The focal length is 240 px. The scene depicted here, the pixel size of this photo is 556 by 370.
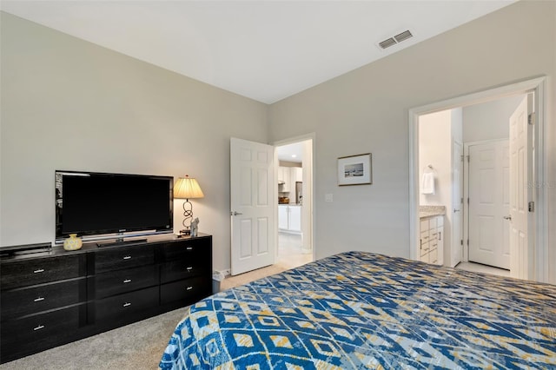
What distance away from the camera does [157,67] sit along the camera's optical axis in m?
3.01

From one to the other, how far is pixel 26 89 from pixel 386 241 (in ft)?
12.8

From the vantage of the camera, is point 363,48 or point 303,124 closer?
point 363,48

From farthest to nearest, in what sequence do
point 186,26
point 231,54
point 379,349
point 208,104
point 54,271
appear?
point 208,104
point 231,54
point 186,26
point 54,271
point 379,349

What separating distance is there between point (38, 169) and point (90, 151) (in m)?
0.44

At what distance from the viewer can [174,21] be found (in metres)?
2.26

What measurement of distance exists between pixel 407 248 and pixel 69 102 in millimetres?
3801

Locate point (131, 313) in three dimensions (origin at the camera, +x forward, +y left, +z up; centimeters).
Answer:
(228, 137, -121)

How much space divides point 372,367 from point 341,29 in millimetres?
2679

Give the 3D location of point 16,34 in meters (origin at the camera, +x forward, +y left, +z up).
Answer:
(2.17, 2.32, 1.34)

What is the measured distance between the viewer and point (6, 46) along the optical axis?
2.12 meters

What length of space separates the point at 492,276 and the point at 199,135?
10.9ft

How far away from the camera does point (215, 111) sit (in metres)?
3.60

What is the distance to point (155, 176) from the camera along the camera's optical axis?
2668 millimetres

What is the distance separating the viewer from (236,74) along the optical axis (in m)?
3.26

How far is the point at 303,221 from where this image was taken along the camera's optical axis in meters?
5.30

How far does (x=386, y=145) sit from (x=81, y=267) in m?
3.26

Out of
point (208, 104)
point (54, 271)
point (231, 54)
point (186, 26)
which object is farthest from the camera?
point (208, 104)

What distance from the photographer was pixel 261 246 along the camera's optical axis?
398 cm

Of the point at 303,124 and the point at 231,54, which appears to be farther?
the point at 303,124

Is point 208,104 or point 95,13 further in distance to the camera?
point 208,104

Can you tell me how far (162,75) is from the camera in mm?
3053

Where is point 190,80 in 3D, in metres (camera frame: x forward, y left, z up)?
(3.32, 1.19, 1.43)
